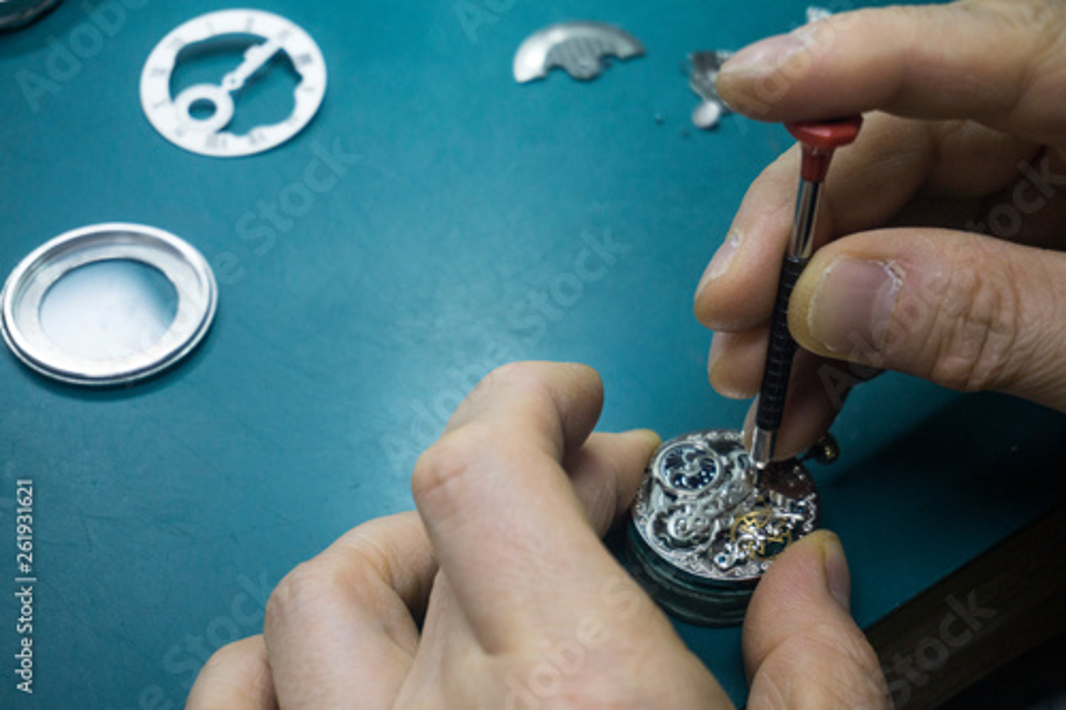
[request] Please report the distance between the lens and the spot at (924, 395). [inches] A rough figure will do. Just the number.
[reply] 14
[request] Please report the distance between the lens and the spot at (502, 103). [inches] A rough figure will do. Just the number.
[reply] 16
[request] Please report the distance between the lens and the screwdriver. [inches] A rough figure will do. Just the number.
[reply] 12
